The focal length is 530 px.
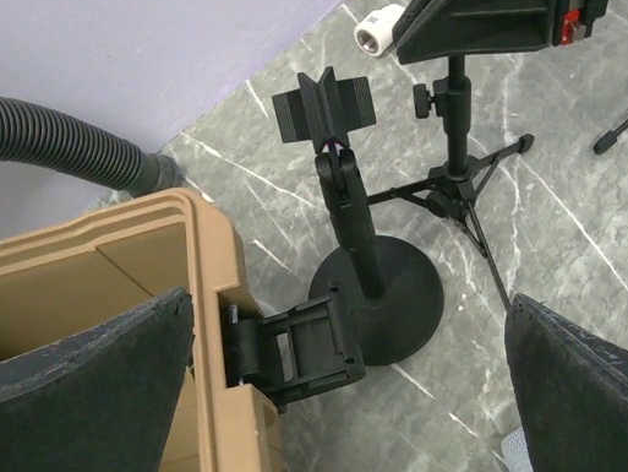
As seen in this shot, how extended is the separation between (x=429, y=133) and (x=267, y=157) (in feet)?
0.528

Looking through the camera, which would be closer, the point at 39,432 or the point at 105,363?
the point at 39,432

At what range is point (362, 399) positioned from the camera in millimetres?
400

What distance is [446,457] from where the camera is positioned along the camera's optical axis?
1.201 feet

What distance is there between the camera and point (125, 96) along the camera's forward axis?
1.704 ft

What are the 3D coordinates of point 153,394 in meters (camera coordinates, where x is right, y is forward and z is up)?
(-0.036, 0.125, -0.036)

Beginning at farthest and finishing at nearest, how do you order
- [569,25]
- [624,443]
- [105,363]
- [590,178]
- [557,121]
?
[557,121] > [590,178] > [569,25] > [105,363] > [624,443]

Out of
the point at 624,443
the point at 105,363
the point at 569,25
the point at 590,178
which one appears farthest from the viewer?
the point at 590,178

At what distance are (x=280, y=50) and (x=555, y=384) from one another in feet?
1.842

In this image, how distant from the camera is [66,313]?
1.208ft

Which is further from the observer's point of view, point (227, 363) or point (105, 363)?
point (227, 363)

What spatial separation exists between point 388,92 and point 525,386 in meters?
0.459

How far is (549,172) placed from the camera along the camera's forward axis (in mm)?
459

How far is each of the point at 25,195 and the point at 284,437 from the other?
0.318 m

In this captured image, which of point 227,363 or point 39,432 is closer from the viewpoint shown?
point 39,432

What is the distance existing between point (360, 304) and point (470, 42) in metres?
0.217

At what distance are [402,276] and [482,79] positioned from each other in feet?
0.792

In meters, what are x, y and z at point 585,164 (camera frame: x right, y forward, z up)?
(0.246, 0.454, 0.064)

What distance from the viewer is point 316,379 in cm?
27.4

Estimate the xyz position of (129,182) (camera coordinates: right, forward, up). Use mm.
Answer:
(-164, 494, 48)

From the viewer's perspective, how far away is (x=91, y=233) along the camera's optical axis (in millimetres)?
311

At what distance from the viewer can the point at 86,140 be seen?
453mm

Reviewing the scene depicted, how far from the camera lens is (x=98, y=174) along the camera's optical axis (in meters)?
0.472
